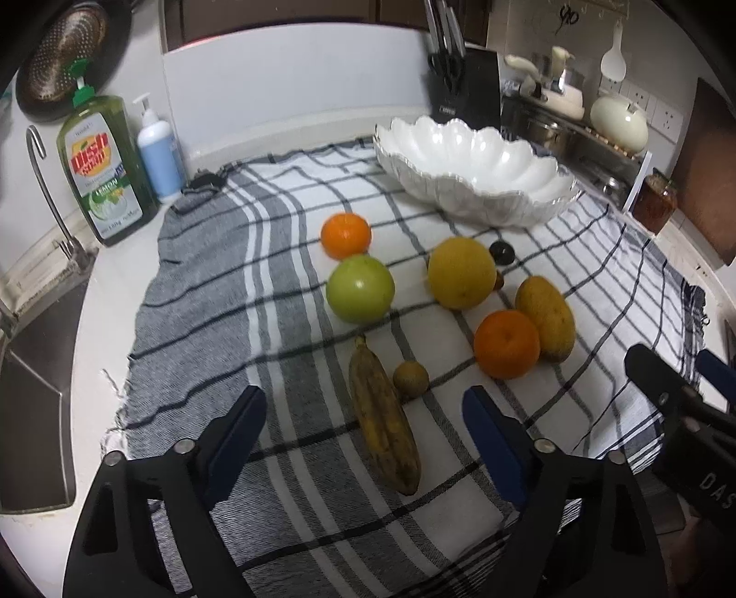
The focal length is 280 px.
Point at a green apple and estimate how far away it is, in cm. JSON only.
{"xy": [360, 289], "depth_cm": 18.5}
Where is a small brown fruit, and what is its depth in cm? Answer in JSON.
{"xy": [411, 378], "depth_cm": 16.9}
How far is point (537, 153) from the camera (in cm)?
47.7
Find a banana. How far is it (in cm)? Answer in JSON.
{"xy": [384, 419], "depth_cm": 14.3}
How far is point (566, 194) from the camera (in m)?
0.276
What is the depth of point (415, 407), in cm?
17.4
